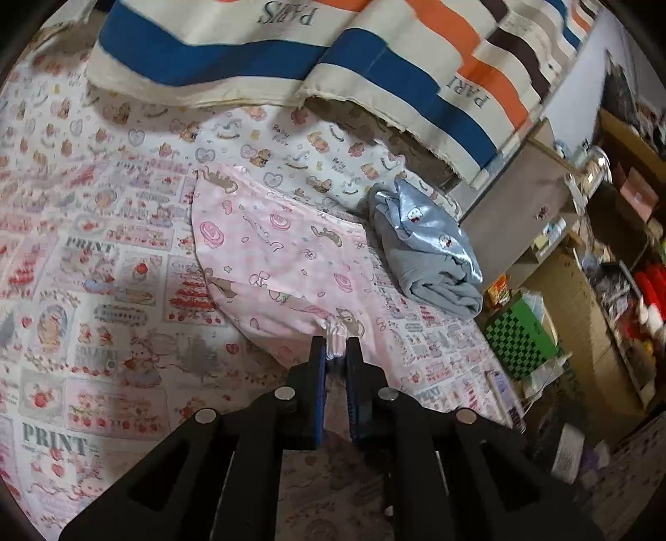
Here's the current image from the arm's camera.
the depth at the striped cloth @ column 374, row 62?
Looks like 10.1 in.

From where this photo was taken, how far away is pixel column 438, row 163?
It's roughly 22.8 in from the lens.

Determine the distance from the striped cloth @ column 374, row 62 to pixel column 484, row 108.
About 10.6 in.

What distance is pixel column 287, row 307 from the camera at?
Maybe 8.4 in.

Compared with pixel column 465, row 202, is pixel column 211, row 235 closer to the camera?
Yes

